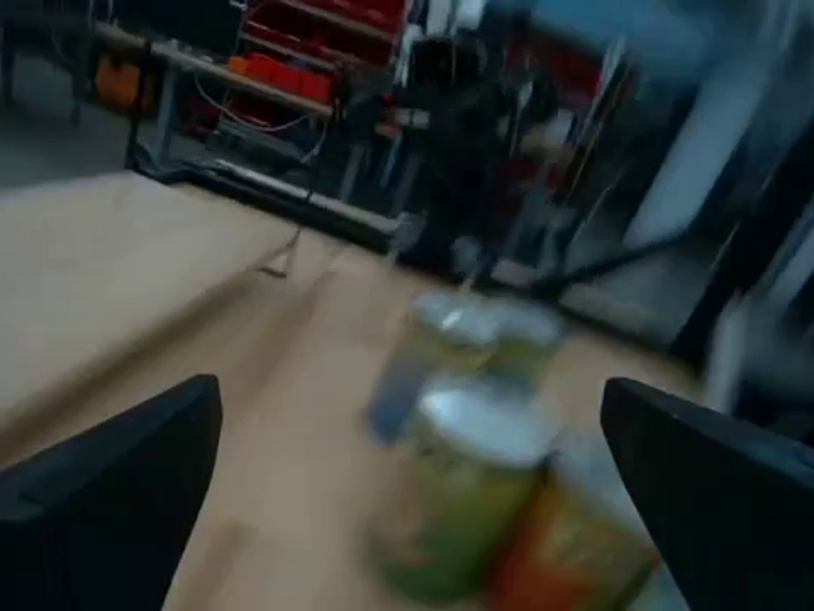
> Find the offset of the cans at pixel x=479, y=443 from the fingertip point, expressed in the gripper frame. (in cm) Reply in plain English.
3.8 centimetres to the right, 8.5 centimetres down and 11.6 centimetres forward, relative to the hand.
